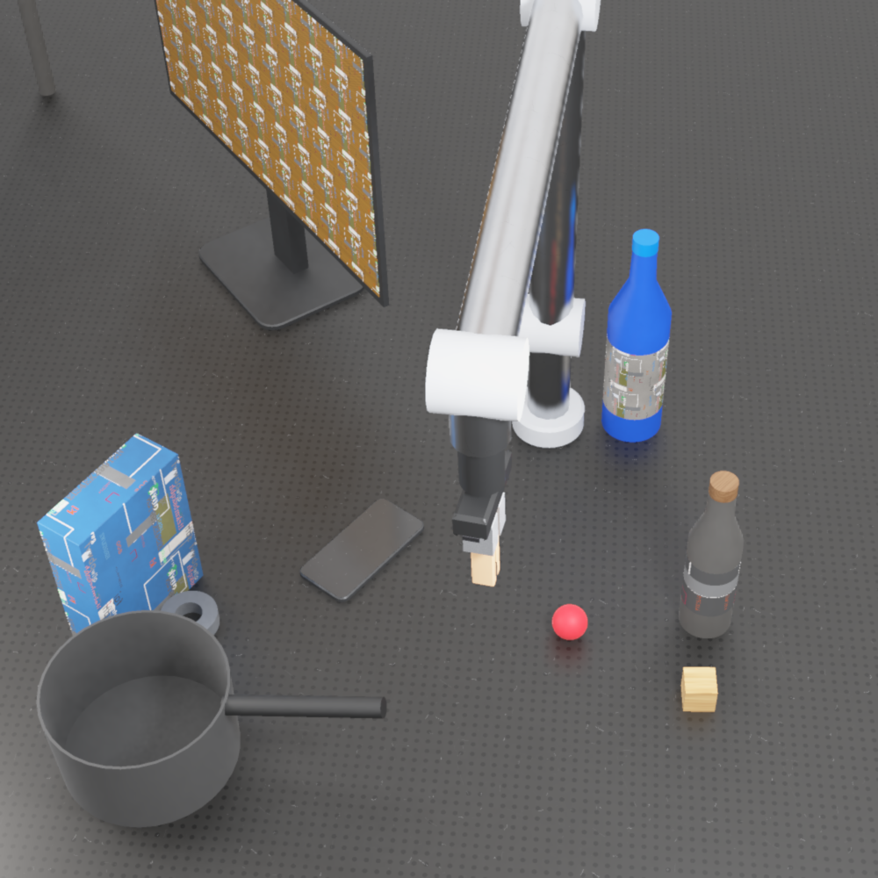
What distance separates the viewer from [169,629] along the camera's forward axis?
1.749 m

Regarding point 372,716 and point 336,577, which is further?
point 336,577

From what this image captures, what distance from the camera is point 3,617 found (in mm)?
1880

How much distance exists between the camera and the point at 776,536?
193.2cm

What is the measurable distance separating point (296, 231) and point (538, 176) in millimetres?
839

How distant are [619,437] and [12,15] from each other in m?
1.444

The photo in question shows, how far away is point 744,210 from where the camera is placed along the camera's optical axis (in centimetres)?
237.4

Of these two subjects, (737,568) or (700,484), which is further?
(700,484)

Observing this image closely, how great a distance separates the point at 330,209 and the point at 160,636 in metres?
0.603

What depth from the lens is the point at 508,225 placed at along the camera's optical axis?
55.33 inches

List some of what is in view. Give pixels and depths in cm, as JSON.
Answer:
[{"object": "phone", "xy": [361, 550], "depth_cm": 192.5}, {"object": "cube", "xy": [699, 689], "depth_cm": 174.0}]

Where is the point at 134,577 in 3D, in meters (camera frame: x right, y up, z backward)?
(-0.339, -0.154, -1.790)

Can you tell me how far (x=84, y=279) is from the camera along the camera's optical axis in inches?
90.76

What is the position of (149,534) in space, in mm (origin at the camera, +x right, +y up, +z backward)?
(-320, -106, -1781)

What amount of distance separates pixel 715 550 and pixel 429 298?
2.266 feet

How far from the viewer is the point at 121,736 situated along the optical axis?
5.758 ft

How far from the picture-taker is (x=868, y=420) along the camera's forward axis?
81.28 inches

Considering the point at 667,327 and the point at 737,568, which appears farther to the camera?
the point at 667,327
